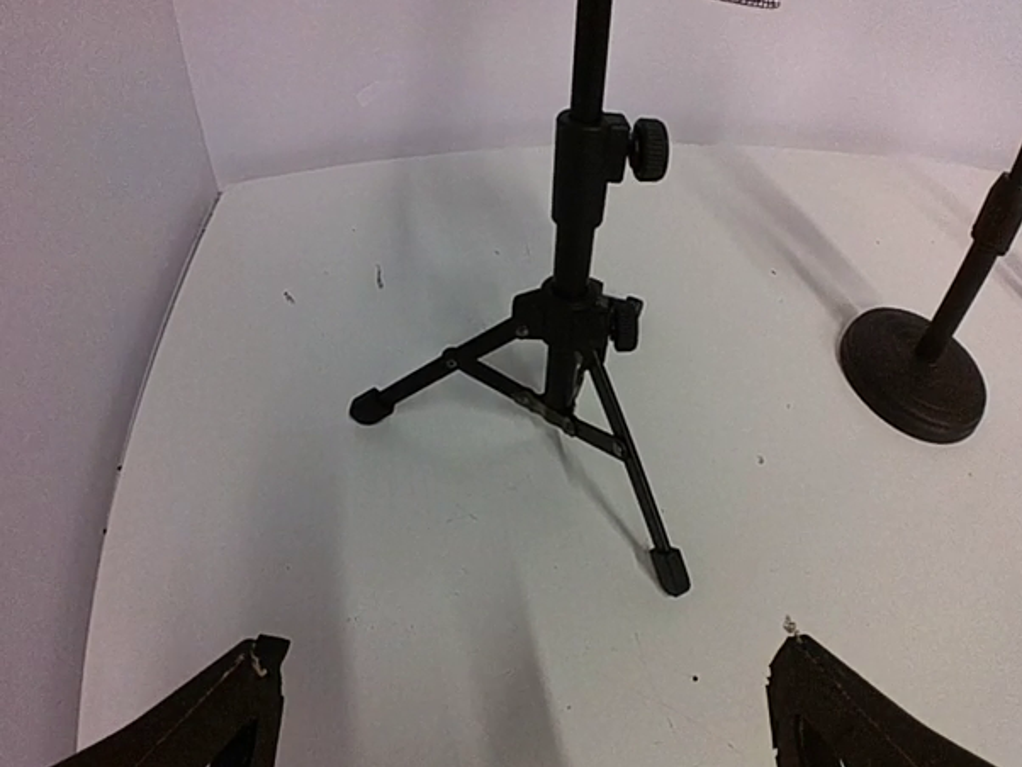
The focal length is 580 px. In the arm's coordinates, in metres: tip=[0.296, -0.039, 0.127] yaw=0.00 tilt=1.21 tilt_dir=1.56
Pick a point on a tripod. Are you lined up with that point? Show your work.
Tripod: at (578, 343)
Going straight down, the gripper lands at: (517, 763)
Error right in the picture ≈ 0.023 m
Error up in the picture ≈ 0.152 m
Picture right, in the arm's axes = (cos(yaw), sin(yaw)) = (cos(0.00), sin(0.00)) = (1.000, 0.000)
Picture up, in the arm's axes = (-sin(yaw), cos(yaw)) = (0.000, 1.000)
Move = error right × picture right + error up × picture up = 0.023 × (1.000, 0.000) + 0.152 × (0.000, 1.000) = (0.023, 0.152) m
Target = tip + move = (0.296, -0.039) + (0.023, 0.152) = (0.319, 0.113) m
Length of the move = √(0.023² + 0.152²) = 0.154 m
Lined up (within 0.02 m)? 0.154 ≥ 0.02, so no
